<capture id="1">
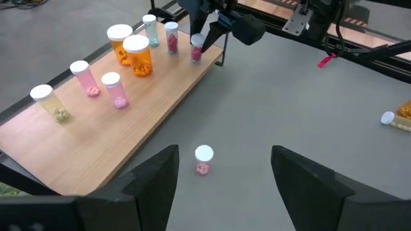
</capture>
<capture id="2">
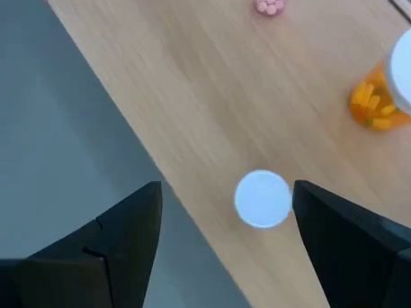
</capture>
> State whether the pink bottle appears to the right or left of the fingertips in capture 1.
Left
